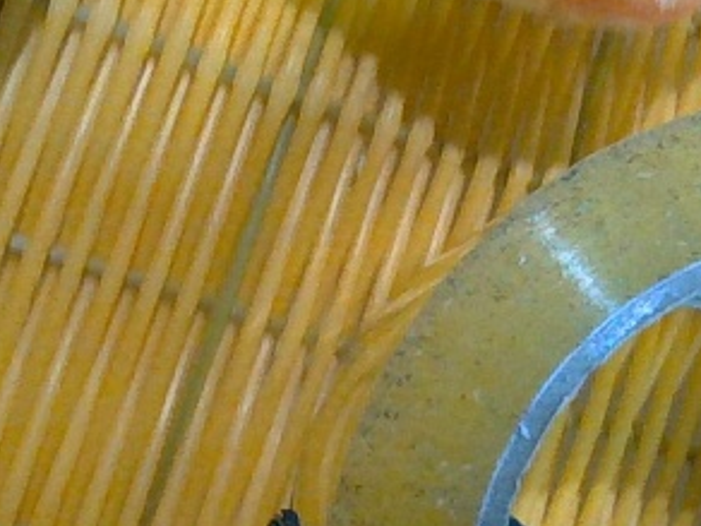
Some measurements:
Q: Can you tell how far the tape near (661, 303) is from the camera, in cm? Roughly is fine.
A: 9 centimetres
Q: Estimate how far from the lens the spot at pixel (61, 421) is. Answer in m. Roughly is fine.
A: 0.14 metres
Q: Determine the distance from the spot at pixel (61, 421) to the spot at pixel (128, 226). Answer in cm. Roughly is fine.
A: 3 centimetres
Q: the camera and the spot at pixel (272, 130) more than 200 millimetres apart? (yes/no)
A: No
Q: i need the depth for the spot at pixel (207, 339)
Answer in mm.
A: 143 millimetres
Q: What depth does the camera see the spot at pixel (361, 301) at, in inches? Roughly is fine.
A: 6 inches
